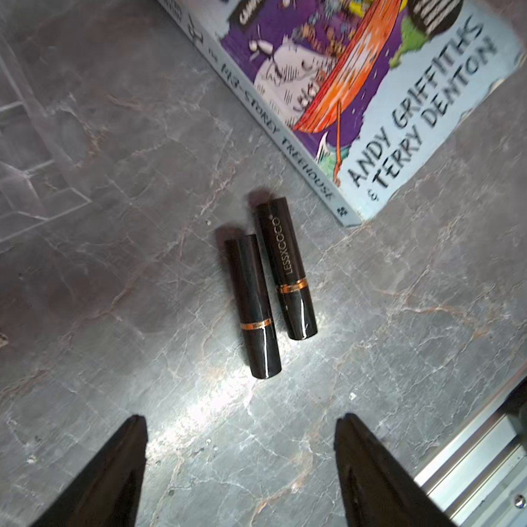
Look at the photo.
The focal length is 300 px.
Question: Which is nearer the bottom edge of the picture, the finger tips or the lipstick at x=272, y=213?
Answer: The finger tips.

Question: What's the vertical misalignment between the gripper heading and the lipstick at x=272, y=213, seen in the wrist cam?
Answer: Up by 3.4 centimetres.

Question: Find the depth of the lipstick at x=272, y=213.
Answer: Around 17.1 centimetres.

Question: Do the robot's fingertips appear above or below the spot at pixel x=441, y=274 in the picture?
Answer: Below.

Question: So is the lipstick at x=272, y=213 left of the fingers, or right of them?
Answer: Right.

